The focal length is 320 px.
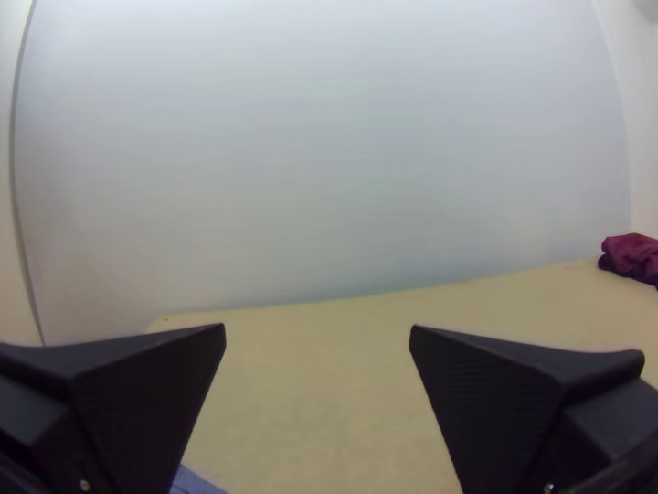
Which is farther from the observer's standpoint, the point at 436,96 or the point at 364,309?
the point at 436,96

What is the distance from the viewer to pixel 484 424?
0.202 ft

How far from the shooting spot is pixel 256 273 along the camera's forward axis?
583 mm

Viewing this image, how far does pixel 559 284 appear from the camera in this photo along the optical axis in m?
0.43

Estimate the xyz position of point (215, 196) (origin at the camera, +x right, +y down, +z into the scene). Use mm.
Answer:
(-205, -93, 540)

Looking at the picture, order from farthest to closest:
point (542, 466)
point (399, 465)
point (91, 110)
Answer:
point (91, 110) → point (399, 465) → point (542, 466)

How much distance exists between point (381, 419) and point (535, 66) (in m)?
0.79

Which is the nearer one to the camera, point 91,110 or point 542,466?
point 542,466

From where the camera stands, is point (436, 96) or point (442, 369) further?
point (436, 96)

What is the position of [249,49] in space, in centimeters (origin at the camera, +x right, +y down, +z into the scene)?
(-14.2, -36.2, 48.3)

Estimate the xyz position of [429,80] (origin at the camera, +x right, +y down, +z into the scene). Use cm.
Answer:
(20.5, -33.2, 54.7)

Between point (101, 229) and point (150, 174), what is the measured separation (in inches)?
6.10

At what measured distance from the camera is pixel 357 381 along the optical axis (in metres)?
0.32

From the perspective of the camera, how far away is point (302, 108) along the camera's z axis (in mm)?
528

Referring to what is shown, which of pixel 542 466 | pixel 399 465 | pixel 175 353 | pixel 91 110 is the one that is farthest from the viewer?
pixel 91 110

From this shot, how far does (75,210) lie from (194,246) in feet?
0.92

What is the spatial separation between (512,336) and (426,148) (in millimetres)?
403

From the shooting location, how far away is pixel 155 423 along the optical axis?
0.191 ft

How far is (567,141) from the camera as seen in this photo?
0.62 m

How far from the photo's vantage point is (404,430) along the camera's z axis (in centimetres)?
24.4

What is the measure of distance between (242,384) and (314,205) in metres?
0.35

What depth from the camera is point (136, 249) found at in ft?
1.74

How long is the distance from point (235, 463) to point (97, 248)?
0.52 meters
